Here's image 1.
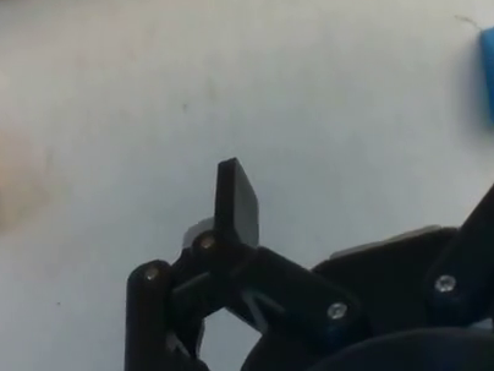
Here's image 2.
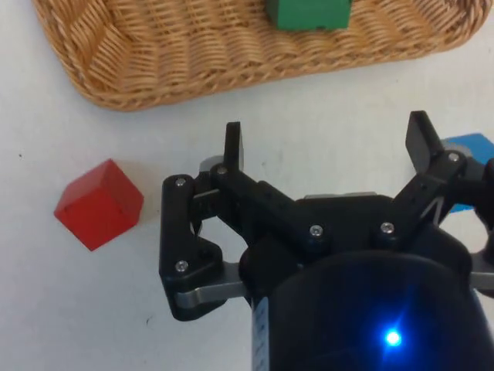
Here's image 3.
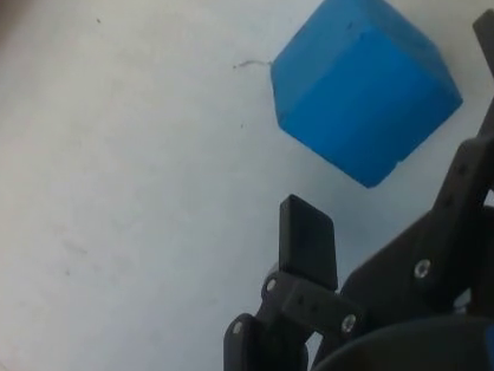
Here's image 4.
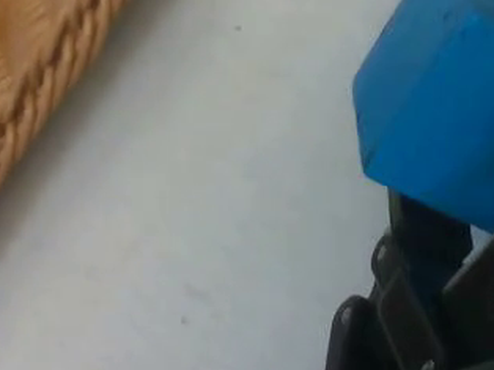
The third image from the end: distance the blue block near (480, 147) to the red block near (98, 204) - 0.33 meters.
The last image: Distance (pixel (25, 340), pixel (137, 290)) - 0.06 meters.
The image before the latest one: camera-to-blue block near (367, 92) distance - 0.25 meters.
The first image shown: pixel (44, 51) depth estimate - 0.38 meters.
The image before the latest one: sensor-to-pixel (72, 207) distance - 0.34 meters.
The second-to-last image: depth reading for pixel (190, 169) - 0.33 meters.
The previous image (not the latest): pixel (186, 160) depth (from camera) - 0.33 meters.
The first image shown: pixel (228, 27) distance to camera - 0.37 meters.
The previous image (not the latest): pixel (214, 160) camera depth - 0.33 meters.
